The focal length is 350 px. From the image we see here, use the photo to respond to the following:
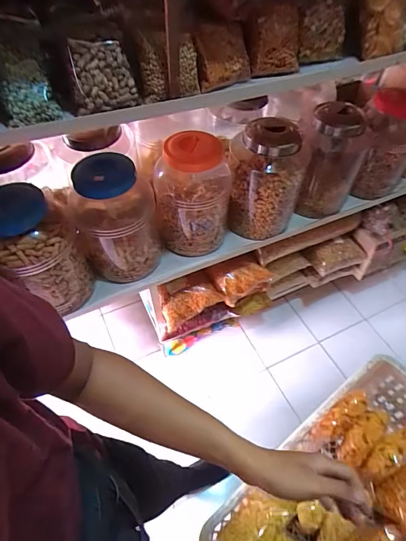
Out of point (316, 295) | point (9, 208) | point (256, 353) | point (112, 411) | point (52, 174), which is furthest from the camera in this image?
point (316, 295)

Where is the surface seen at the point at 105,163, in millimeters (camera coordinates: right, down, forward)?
(-255, -279, 911)

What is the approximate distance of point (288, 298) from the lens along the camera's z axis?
181.9 centimetres

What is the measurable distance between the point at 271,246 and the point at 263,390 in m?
0.68

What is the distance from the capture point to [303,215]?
1.35 meters

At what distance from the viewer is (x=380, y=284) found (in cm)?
189.7

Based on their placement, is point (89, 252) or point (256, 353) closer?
point (89, 252)

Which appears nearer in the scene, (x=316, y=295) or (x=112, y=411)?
(x=112, y=411)

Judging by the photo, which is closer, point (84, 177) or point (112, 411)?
point (112, 411)

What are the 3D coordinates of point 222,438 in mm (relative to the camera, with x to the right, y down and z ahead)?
(24, 209, 433)

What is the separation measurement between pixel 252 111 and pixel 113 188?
23.10 inches

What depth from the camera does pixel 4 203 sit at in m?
0.82

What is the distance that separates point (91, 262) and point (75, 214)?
20.3 cm

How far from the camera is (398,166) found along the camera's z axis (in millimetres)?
1333

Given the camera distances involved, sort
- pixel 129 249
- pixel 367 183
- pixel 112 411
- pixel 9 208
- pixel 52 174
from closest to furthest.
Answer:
pixel 112 411
pixel 9 208
pixel 129 249
pixel 52 174
pixel 367 183

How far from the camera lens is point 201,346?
166.6 centimetres

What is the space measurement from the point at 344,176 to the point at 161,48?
0.95 metres

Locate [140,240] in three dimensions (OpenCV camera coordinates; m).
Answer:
(-0.205, -0.098, 1.147)

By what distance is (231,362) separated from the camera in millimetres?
1631

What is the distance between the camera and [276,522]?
2.506 feet

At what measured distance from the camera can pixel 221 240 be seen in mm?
1215

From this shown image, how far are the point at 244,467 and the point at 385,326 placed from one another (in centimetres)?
158.3

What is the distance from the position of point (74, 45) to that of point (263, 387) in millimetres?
1439
